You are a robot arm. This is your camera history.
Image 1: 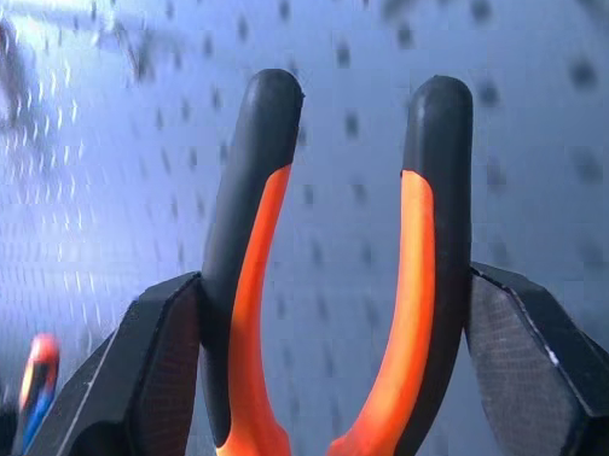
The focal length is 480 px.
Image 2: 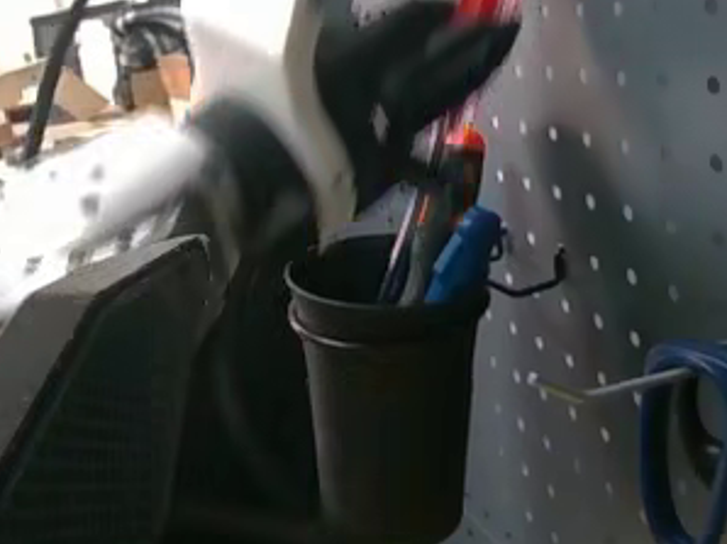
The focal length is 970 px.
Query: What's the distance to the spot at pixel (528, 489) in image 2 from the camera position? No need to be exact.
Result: approx. 48 centimetres
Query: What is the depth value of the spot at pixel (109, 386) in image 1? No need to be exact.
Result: approx. 6 centimetres
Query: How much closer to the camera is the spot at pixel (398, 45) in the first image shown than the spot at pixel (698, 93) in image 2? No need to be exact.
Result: 13 centimetres
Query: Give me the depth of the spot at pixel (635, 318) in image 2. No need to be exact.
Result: approx. 35 centimetres
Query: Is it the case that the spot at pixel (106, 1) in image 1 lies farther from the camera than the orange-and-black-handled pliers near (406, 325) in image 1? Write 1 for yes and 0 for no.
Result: 1
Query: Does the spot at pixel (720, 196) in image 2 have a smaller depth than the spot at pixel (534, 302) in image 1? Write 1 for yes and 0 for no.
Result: 0
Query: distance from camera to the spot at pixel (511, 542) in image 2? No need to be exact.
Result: approx. 51 centimetres
